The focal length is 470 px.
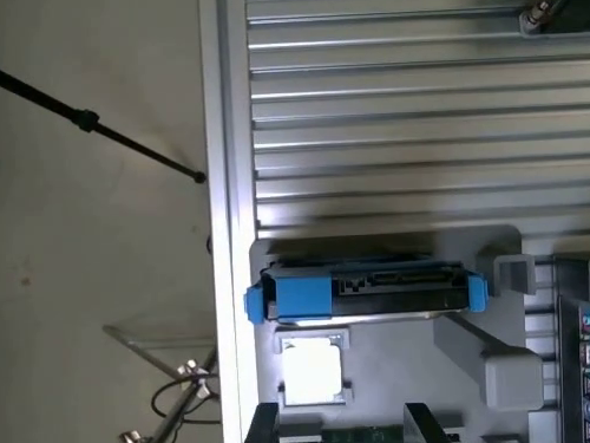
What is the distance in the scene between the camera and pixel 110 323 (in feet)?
4.062

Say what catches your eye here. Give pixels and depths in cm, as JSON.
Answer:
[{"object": "memory stick", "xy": [371, 434], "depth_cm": 35.2}]

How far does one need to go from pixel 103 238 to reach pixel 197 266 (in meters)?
0.265

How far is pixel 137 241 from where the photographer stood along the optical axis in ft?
4.057

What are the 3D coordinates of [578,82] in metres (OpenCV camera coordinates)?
(0.227, -0.111, 0.367)

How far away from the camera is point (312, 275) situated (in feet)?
0.716

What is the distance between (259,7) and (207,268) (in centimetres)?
91.6

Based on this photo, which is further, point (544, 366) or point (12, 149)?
point (12, 149)

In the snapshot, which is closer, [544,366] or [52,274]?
[544,366]

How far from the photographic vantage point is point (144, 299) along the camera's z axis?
1232 mm

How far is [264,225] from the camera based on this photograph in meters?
0.376

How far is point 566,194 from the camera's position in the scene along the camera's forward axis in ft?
1.203

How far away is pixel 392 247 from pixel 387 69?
14.2 cm

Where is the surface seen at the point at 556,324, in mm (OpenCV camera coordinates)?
(206, 81, 356)

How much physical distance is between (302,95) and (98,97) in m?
1.044

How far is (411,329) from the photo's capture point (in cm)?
36.4

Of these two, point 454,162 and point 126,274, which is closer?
point 454,162

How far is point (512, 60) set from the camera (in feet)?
1.209
